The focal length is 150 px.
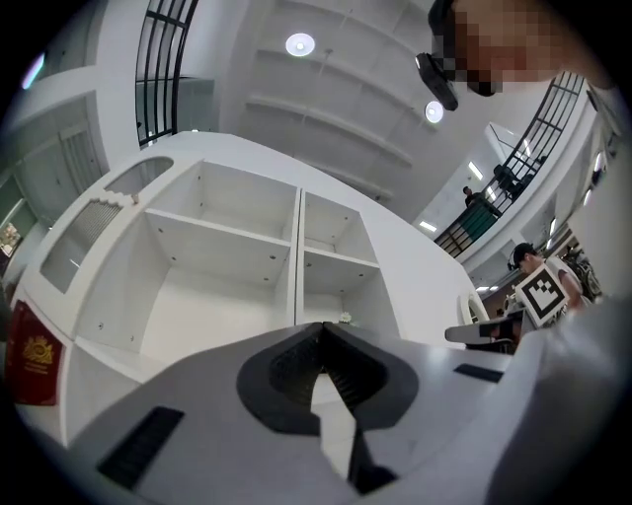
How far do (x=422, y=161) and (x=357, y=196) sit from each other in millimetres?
3166

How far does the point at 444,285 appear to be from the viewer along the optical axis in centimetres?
108.3

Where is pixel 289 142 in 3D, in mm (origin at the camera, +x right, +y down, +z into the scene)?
(-693, -2552, 3013)

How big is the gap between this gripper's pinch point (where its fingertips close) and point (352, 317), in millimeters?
472

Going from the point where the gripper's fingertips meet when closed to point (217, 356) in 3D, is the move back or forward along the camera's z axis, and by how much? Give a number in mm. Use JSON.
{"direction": "back", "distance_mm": 64}

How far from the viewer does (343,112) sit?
2.50 meters

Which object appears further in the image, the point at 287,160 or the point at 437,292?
the point at 287,160

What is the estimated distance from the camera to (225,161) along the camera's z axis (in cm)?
108.1

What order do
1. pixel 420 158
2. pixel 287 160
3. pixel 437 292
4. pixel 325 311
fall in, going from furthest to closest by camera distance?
pixel 420 158
pixel 287 160
pixel 437 292
pixel 325 311

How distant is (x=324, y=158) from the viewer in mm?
3428

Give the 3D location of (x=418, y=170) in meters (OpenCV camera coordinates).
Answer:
(2.615, -2.155, 3.252)

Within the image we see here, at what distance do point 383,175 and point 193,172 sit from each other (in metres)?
4.50

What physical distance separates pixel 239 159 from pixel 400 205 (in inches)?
184.53

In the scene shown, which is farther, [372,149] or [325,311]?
[372,149]

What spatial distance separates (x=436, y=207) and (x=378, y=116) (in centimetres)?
325.0

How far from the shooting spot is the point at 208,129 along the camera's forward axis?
7.438 ft

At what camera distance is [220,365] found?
1.61 inches

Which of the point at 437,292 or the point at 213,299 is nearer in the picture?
the point at 213,299

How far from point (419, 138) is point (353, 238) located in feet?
12.75

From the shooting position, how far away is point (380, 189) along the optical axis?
4.18 meters

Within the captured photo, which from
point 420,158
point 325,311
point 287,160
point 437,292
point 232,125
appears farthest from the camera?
point 420,158

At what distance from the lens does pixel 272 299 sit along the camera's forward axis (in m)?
0.49

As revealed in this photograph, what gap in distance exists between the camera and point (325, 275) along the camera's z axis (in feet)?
1.52

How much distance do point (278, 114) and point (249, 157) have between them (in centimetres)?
232.6

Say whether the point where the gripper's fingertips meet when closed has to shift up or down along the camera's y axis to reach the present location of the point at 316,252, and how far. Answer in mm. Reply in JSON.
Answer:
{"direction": "up", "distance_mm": 51}

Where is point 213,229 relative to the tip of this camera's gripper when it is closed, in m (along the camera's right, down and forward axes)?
(-0.250, -0.104, 0.189)

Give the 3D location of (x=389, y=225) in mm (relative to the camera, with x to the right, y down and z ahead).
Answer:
(683, -253, 1367)
